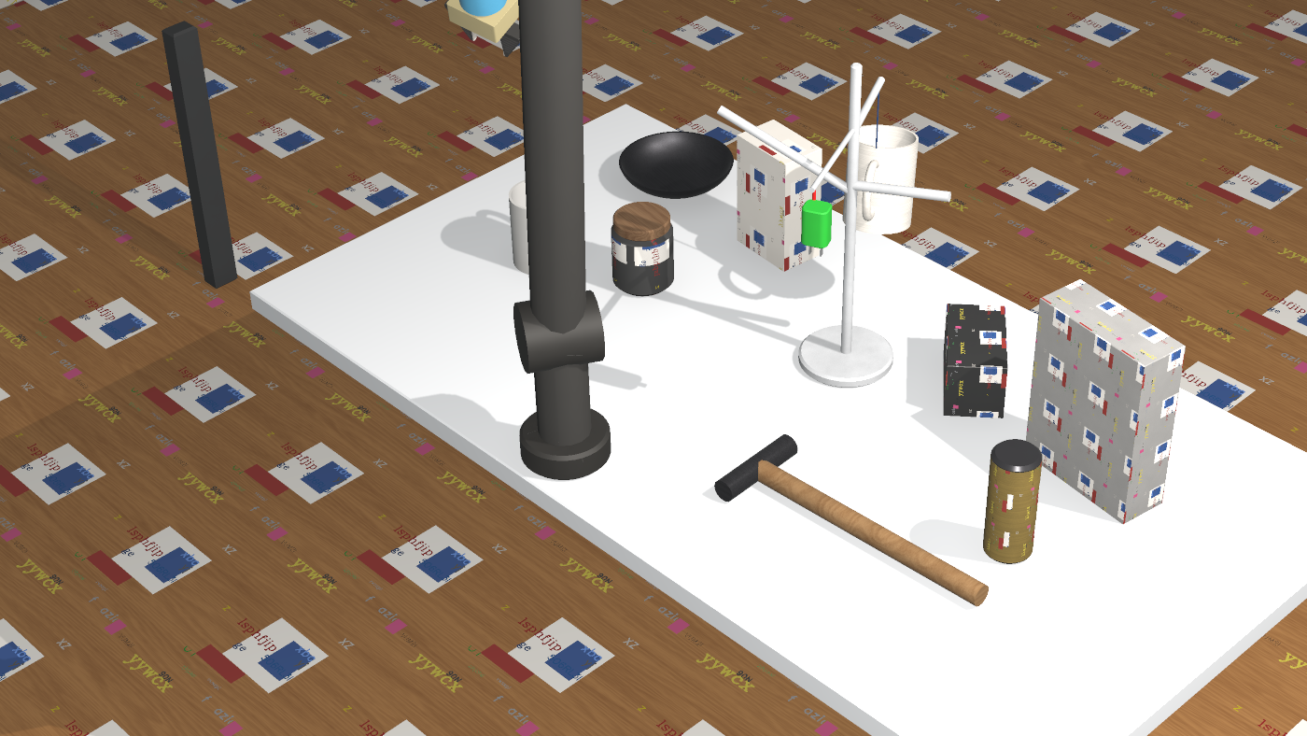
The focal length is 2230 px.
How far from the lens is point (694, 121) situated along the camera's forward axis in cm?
436.8

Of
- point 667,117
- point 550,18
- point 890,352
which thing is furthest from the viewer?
point 667,117

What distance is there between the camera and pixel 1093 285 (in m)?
3.89

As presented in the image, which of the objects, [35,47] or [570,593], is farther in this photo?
[35,47]

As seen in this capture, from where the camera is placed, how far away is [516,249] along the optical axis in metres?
2.82

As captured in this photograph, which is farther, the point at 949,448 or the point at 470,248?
the point at 470,248

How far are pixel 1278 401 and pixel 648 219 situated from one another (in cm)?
136.0

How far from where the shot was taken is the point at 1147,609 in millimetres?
2315

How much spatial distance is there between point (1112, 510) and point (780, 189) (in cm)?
60.5

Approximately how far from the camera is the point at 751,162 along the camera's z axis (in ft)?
9.14

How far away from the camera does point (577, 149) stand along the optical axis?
2246mm

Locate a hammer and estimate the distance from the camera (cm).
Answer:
(844, 517), 240.7 cm

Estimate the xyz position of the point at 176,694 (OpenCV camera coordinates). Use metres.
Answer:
(-0.670, 0.459, 3.139)

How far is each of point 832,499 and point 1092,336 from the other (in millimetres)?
330

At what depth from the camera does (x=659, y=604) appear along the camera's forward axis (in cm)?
326.5

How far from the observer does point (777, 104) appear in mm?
4416

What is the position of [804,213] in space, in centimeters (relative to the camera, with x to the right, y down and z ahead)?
(16.0, -16.4, 237.7)

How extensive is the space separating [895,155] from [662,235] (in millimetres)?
321

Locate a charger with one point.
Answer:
(816, 224)
